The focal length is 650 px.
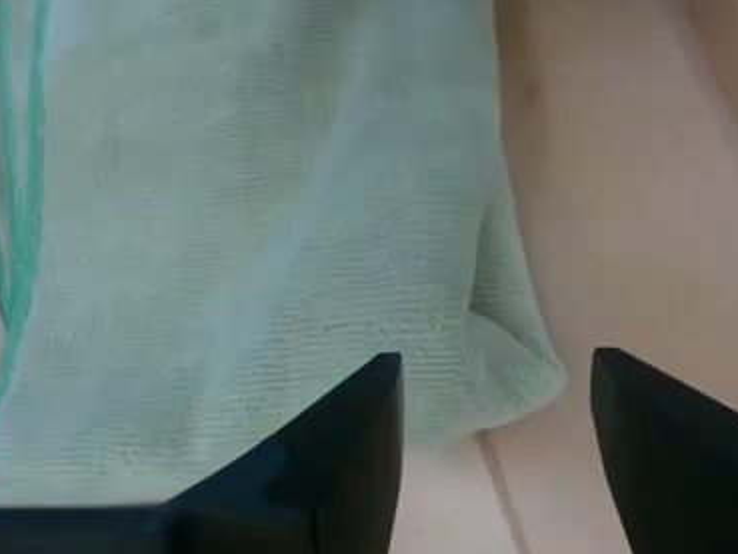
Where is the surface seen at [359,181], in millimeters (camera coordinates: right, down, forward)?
(-2, -26, 173)

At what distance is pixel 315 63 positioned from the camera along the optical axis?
0.19m

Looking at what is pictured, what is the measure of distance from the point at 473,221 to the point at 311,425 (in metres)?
0.09

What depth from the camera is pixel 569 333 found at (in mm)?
167

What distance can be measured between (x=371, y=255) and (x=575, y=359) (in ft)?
0.20

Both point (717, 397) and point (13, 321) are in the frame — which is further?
point (13, 321)

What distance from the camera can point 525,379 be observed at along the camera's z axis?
0.16 m

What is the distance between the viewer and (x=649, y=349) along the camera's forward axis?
0.16 m

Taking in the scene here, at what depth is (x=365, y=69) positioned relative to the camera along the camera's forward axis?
7.25 inches

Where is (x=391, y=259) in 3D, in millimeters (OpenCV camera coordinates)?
(6, -5, 163)

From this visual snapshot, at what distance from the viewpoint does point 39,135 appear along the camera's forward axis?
0.23m

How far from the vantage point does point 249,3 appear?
20.1 centimetres

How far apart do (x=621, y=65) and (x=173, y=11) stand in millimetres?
142

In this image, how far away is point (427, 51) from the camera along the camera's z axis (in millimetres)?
175

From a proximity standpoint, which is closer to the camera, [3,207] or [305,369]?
[305,369]

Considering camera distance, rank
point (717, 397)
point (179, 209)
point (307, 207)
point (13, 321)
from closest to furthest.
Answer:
1. point (717, 397)
2. point (307, 207)
3. point (179, 209)
4. point (13, 321)

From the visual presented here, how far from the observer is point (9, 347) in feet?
0.76

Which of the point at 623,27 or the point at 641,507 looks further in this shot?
the point at 623,27

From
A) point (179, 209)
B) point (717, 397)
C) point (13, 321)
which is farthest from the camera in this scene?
point (13, 321)

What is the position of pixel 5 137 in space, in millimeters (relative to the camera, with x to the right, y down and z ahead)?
(-133, -52, 250)

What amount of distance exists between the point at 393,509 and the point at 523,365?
0.08m

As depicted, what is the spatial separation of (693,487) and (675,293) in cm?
10.1

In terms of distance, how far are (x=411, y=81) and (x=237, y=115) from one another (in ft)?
0.19
